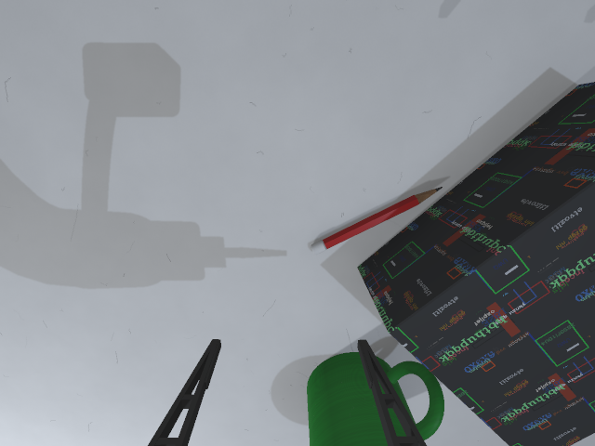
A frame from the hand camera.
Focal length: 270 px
[INFO] the mug seen at (354, 406) vs the box seen at (507, 282) closest: box
[INFO] nearer item, the spot at (170, 327) vs the pencil seen at (372, 221): pencil seen at (372, 221)
[INFO] the spot at (110, 26) camera distance (m): 0.169
[INFO] camera-to-spot at (210, 260) distance (m): 0.223
